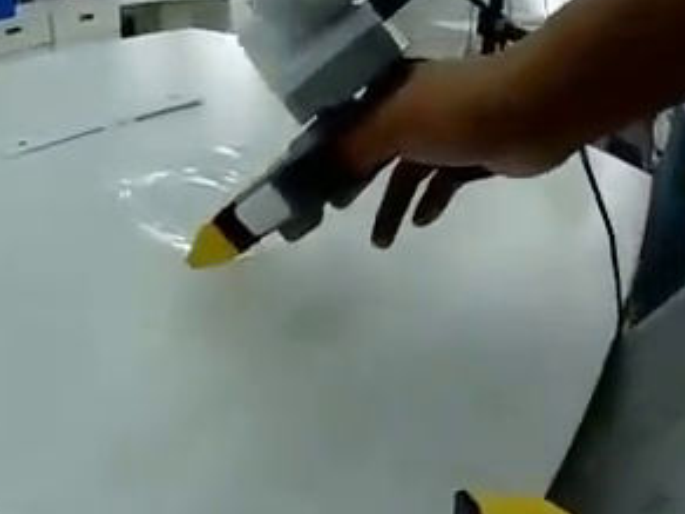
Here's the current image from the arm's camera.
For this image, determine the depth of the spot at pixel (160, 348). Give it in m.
0.274 m
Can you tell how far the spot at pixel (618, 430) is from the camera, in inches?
10.7 in
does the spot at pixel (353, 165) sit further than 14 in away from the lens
no
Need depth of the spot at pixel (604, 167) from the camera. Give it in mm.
743 mm
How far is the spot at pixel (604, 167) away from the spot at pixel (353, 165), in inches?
25.5 in
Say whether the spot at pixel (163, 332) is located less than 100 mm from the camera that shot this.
no
